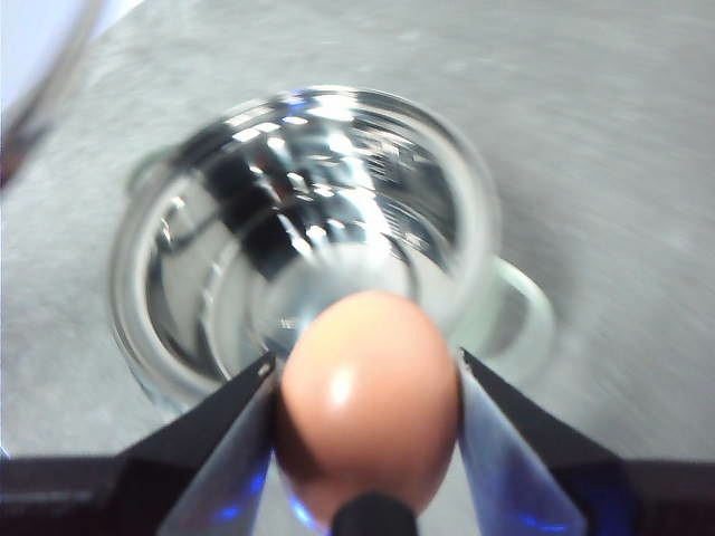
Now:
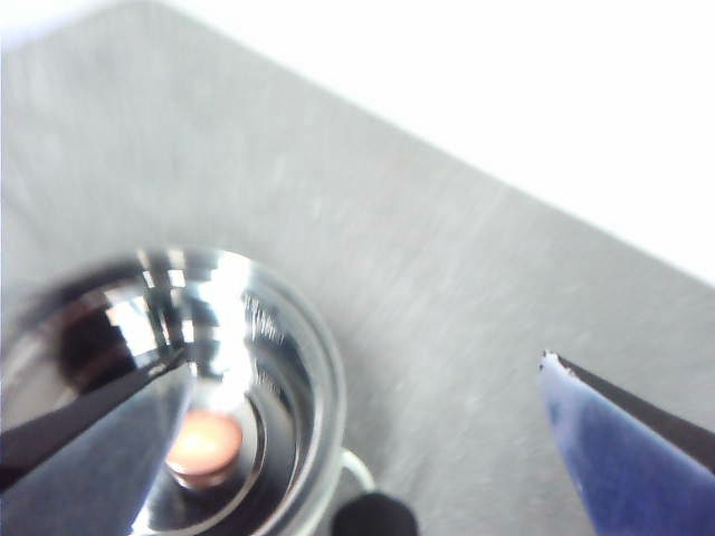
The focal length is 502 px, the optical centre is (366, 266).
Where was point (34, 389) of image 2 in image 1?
[197, 244]
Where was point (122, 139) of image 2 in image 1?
[259, 45]
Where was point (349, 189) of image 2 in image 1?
[492, 37]
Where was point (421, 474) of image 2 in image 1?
[615, 318]
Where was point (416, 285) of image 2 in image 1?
[587, 121]
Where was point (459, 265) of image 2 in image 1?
[644, 89]
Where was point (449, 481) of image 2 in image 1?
[654, 325]
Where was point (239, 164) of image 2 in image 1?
[370, 41]
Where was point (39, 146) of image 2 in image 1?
[192, 69]
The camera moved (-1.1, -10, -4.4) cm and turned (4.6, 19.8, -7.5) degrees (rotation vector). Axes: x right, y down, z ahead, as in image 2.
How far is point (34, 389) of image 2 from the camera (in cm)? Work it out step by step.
In image 1: (197, 244)
Lens distortion: small
Without the rotation = (197, 244) rotated by (-4.6, -19.8, 7.5) degrees = (-28, 245)
Disparity in y = 245 - 389 = -144 px
Pixels from centre = 245 - 266 = -21 px
Depth = (focal length · move down - pixels from centre · move ahead) / disparity = (502 · (-10) - (-21) · (-4.4)) / (-144) = (-5020 - 92.4) / (-144) = -5112.4 / (-144) = 35.5 cm
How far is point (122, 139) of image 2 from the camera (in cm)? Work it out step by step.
In image 1: (259, 45)
Lens distortion: small
Without the rotation = (259, 45) rotated by (-4.6, -19.8, 7.5) degrees = (95, 41)
Disparity in y = 41 - 139 = -98 px
Pixels from centre = 41 - 266 = -225 px
Depth = (focal length · move down - pixels from centre · move ahead) / disparity = (502 · (-10) - (-225) · (-4.4)) / (-98) = (-5020 - 990) / (-98) = -6010 / (-98) = 61.3 cm
